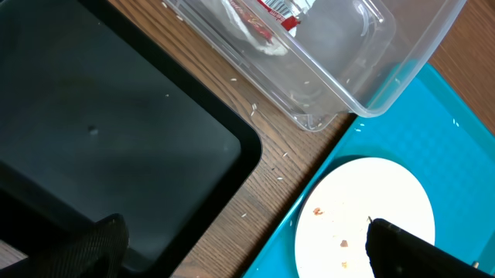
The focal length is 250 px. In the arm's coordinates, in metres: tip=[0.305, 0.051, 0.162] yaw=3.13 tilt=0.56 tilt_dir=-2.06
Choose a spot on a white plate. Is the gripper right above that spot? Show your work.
White plate: at (370, 188)
Where the gripper would land: (201, 177)
Error right in the image ≈ 0.201 m
Error up in the image ≈ -0.017 m
Image right, in the arm's axes = (cos(yaw), sin(yaw)) = (cos(3.13), sin(3.13)) = (-1.000, 0.012)
Image up, in the arm's axes = (-sin(yaw), cos(yaw)) = (-0.012, -1.000)
Move = error right · image right + error up · image up = 0.201 · (-1.000, 0.012) + (-0.017) · (-0.012, -1.000) = (-0.201, 0.019) m
Goal = tip + move = (0.305, 0.051) + (-0.201, 0.019) = (0.104, 0.070) m
Distance to move = √((-0.201)² + 0.019²) = 0.202 m
Lined up (within 0.02 m)? 0.202 ≥ 0.02, so no
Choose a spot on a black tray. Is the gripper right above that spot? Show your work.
Black tray: at (126, 144)
Where the gripper would land: (201, 177)
Error right in the image ≈ -0.071 m
Error up in the image ≈ 0.033 m
Image right, in the arm's axes = (cos(yaw), sin(yaw)) = (cos(3.13), sin(3.13)) = (-1.000, 0.012)
Image up, in the arm's axes = (-sin(yaw), cos(yaw)) = (-0.012, -1.000)
Move = error right · image right + error up · image up = -0.071 · (-1.000, 0.012) + 0.033 · (-0.012, -1.000) = (0.071, -0.034) m
Goal = tip + move = (0.305, 0.051) + (0.071, -0.034) = (0.376, 0.017) m
Distance to move = √(0.071² + (-0.034)²) = 0.079 m
Lined up (within 0.02 m)? 0.079 ≥ 0.02, so no
